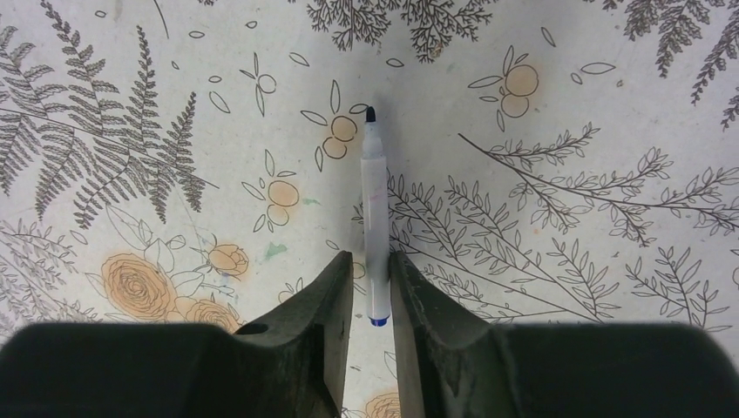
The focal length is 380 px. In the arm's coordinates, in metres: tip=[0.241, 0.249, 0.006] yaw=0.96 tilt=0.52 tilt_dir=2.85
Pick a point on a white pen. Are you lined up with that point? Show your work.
White pen: at (375, 219)
Going straight down, the gripper lands at: (370, 259)
Offset right in the picture ≈ 0.002 m
Offset up in the picture ≈ 0.018 m
Picture right, in the arm's axes = (cos(yaw), sin(yaw)) = (cos(0.96), sin(0.96)) = (0.574, 0.819)
Picture up, in the arm's axes = (-sin(yaw), cos(yaw)) = (-0.819, 0.574)
Move = offset right · picture right + offset up · picture up = 0.002 · (0.574, 0.819) + 0.018 · (-0.819, 0.574) = (-0.014, 0.012) m
Goal = tip + move = (0.241, 0.249) + (-0.014, 0.012) = (0.227, 0.261) m
Distance to move = √((-0.014)² + 0.012²) = 0.018 m
Lined up (within 0.02 m)? 0.018 < 0.02, so yes
